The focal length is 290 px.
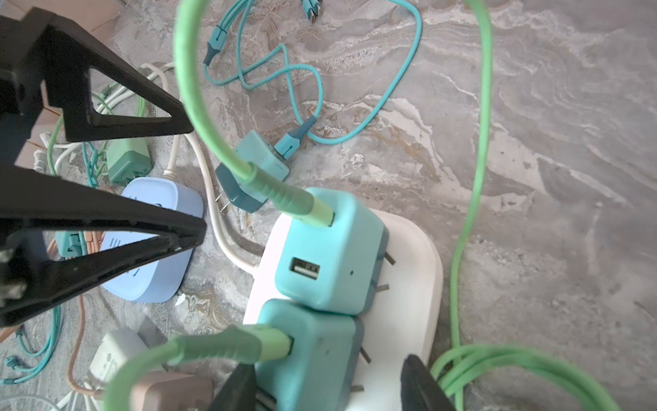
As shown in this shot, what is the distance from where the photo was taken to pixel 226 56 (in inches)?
12.49

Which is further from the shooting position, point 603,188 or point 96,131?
point 96,131

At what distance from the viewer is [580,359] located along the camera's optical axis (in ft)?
0.387

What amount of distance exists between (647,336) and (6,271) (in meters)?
0.239

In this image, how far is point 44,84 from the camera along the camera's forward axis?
0.158m

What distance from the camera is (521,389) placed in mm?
123

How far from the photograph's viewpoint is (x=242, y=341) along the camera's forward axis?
2.95 inches

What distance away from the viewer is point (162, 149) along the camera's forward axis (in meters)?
0.322

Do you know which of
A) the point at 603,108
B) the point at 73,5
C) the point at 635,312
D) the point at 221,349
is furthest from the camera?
the point at 73,5

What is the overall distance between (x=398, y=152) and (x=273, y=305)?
0.123 m

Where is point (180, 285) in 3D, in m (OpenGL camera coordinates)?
(-0.126, -0.064, -0.241)

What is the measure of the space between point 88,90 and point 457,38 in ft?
0.753

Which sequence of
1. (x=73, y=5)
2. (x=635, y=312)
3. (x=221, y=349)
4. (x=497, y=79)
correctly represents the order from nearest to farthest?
(x=221, y=349)
(x=635, y=312)
(x=497, y=79)
(x=73, y=5)

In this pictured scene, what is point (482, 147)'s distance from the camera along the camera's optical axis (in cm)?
16.0

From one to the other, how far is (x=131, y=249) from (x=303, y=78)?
18.2 centimetres

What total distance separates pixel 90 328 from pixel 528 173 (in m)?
0.392

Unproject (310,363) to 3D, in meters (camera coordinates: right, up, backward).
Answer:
(-0.006, -0.047, -0.090)

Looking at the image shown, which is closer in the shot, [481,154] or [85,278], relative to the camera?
[85,278]

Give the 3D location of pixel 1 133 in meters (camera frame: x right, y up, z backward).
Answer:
(-0.140, 0.029, -0.119)

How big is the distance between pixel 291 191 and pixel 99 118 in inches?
6.89

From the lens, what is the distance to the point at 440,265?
131 millimetres

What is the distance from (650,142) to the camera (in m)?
0.129

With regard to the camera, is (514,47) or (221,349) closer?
(221,349)
